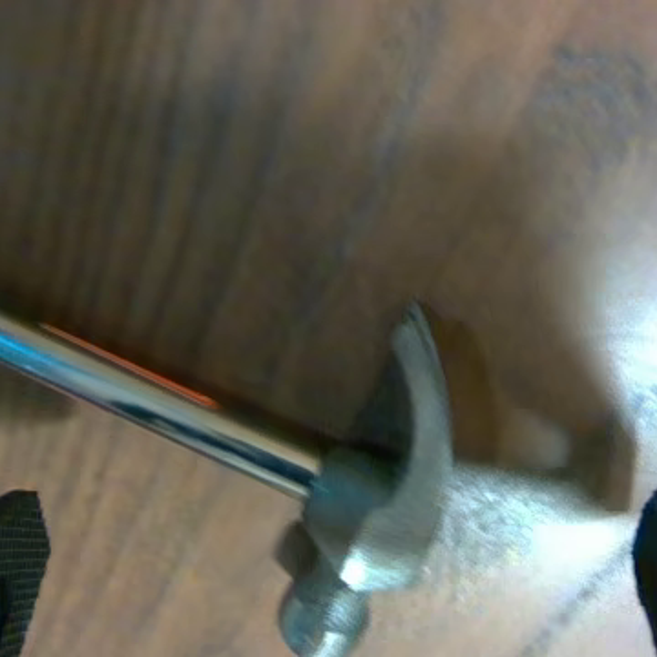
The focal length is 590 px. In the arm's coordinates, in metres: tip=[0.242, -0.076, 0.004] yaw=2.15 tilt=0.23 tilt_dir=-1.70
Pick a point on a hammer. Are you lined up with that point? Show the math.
Hammer: pixel (369, 480)
Going straight down, the gripper lands at: (311, 529)
Offset right in the image ≈ 0.009 m
Offset up in the image ≈ 0.008 m
Image right, in the arm's axes = (cos(yaw), sin(yaw)) = (cos(2.15), sin(2.15)) = (-0.547, 0.837)
Image up, in the arm's axes = (-sin(yaw), cos(yaw)) = (-0.837, -0.547)
Move = offset right × image right + offset up × image up = 0.009 × (-0.547, 0.837) + 0.008 × (-0.837, -0.547) = (-0.012, 0.003) m
Target = tip + move = (0.242, -0.076) + (-0.012, 0.003) = (0.230, -0.073) m
Distance to move = √((-0.012)² + 0.003²) = 0.012 m
Lined up (within 0.02 m)? 0.012 < 0.02, so yes
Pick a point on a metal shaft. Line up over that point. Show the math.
Metal shaft: pixel (271, 453)
Going straight down, the gripper lands at: (311, 529)
Offset right in the image ≈ -0.008 m
Offset up in the image ≈ 0.009 m
Image right, in the arm's axes = (cos(yaw), sin(yaw)) = (cos(2.15), sin(2.15)) = (-0.547, 0.837)
Image up, in the arm's axes = (-sin(yaw), cos(yaw)) = (-0.837, -0.547)
Move = offset right × image right + offset up × image up = -0.008 × (-0.547, 0.837) + 0.009 × (-0.837, -0.547) = (-0.003, -0.012) m
Target = tip + move = (0.242, -0.076) + (-0.003, -0.012) = (0.239, -0.088) m
Distance to move = √((-0.003)² + (-0.012)²) = 0.012 m
Already lined up (within 0.02 m)? 0.012 < 0.02, so yes
